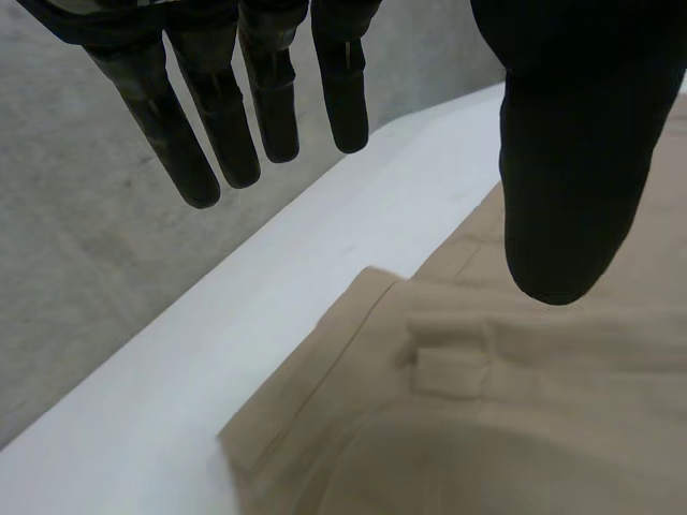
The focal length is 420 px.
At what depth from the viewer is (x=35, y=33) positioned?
0.458 m

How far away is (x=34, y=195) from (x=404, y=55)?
83.8 centimetres

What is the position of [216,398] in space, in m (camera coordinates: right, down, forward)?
(-0.095, 0.102, 0.311)

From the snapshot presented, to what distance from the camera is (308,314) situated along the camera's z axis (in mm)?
347

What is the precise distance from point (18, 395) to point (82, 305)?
0.346 feet

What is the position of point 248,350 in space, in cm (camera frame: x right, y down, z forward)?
(-7.9, 7.4, 34.7)

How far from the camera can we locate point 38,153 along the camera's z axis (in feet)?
1.483

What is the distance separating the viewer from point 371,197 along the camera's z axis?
51.8 centimetres

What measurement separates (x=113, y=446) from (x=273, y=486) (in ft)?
0.618

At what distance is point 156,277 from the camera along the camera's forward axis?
0.538 metres

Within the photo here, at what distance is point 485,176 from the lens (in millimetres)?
411

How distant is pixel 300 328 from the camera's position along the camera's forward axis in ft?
1.100

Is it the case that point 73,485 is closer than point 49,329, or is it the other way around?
point 73,485

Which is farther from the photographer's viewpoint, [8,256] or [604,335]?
[8,256]

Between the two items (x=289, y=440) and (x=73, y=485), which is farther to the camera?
(x=73, y=485)

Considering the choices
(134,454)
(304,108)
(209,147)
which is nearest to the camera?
(134,454)

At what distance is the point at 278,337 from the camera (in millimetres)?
342

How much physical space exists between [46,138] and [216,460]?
411 mm

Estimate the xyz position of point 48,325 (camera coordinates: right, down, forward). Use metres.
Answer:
(-0.318, 0.070, 0.450)

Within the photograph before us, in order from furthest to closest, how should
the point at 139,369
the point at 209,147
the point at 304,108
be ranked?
1. the point at 304,108
2. the point at 209,147
3. the point at 139,369

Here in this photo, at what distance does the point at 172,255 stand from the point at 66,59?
25.4 cm

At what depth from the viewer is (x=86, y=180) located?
486 millimetres

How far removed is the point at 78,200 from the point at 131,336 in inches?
6.73
